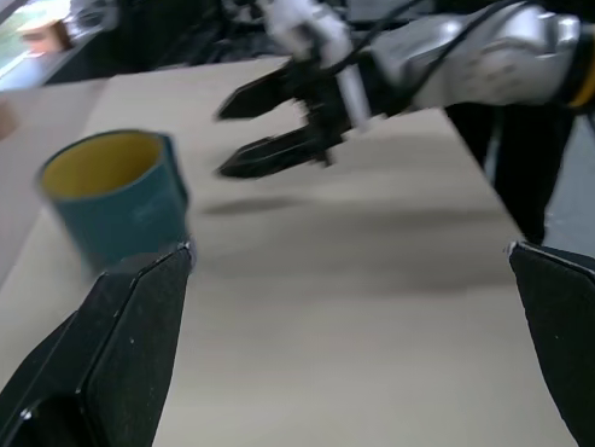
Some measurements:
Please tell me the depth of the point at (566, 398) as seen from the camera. It's 7.9 cm away.
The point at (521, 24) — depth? Roughly 29.8 cm from the viewpoint.
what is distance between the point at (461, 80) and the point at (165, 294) Straight line: 29.0 cm.
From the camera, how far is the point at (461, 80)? Around 31.9 cm.
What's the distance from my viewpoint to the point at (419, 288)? It's roughly 30.1 cm from the lens.
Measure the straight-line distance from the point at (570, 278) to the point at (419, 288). Looks like 22.7 cm.
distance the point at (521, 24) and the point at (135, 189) I get 25.7 cm.
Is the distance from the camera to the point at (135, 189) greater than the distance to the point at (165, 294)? Yep
